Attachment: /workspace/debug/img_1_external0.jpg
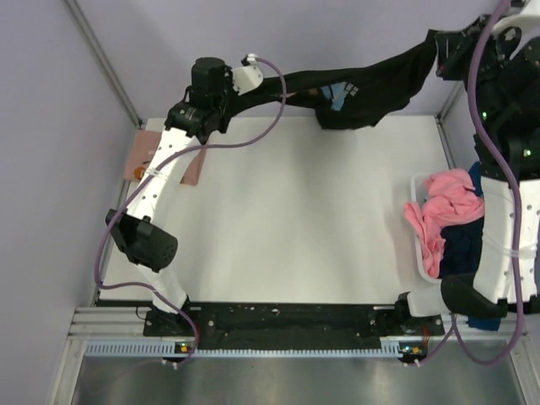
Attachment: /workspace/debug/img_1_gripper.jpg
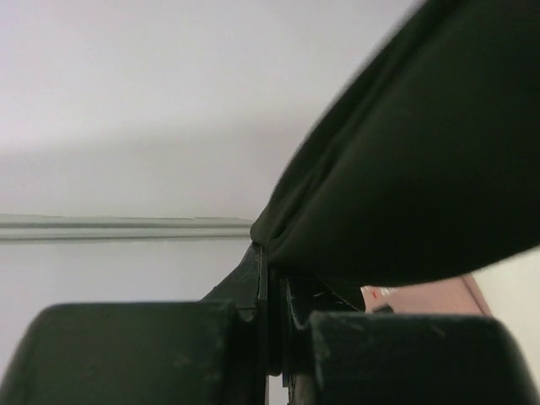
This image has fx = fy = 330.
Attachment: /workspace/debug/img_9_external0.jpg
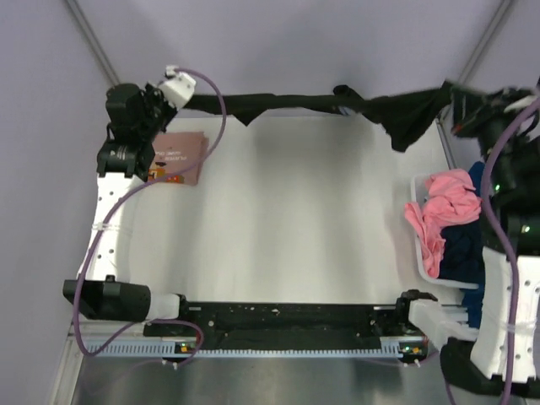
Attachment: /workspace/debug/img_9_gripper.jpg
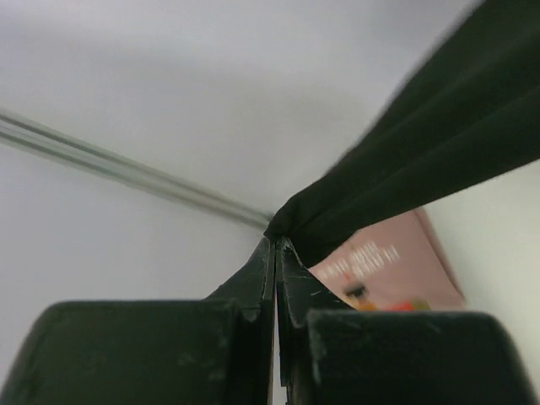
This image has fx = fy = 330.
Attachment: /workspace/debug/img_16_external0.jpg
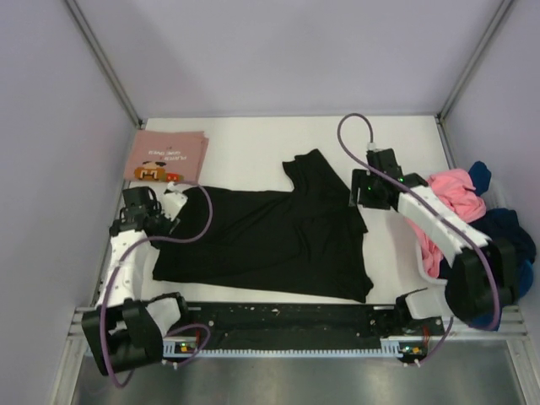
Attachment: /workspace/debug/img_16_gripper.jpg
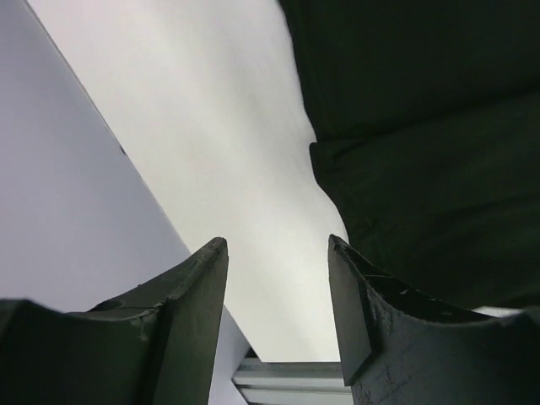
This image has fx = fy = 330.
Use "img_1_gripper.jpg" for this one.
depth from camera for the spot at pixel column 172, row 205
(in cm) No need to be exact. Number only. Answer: 56
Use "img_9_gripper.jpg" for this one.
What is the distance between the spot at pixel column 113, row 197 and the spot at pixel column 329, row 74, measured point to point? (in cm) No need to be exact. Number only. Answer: 37
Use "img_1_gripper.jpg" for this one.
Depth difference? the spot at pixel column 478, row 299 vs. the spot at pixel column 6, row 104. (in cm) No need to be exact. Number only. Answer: 8
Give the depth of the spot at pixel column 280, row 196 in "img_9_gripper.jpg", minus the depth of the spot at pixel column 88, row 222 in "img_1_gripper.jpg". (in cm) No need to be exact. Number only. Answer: 19
